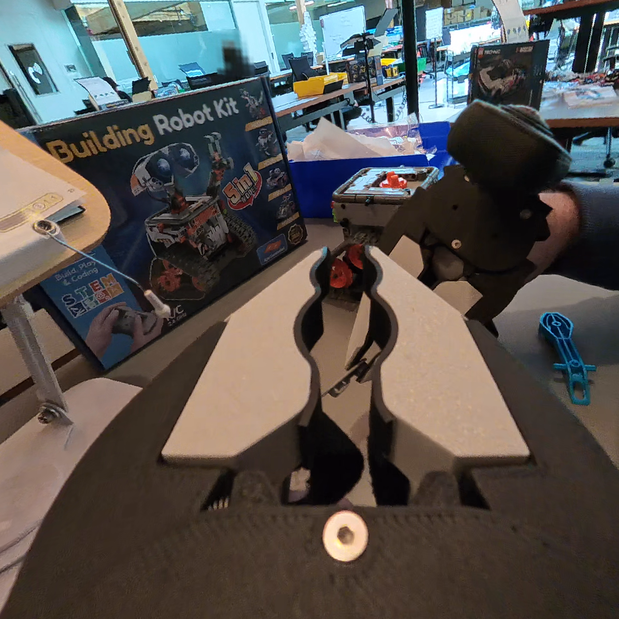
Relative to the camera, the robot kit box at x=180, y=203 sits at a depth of 405 mm.
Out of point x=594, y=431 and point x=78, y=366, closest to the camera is point x=594, y=431.
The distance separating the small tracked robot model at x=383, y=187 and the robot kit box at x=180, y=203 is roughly 222 mm.
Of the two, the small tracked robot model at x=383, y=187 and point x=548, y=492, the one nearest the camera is point x=548, y=492.
